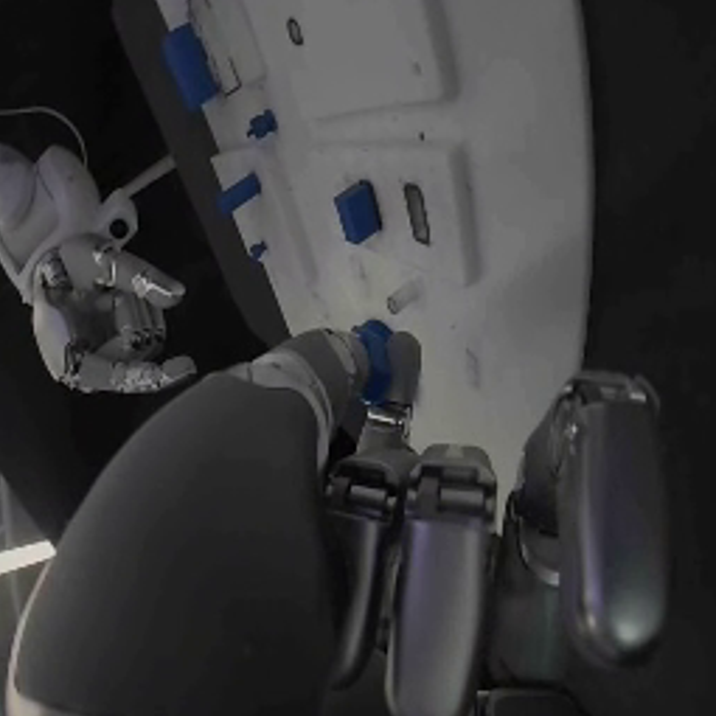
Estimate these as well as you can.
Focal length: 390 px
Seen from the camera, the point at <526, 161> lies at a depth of 4.8 inches.
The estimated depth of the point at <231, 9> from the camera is 8.1 inches.
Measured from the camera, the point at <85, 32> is 31.2 inches away.
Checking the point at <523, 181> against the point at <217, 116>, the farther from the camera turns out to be the point at <217, 116>.
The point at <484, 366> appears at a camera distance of 7.7 inches.
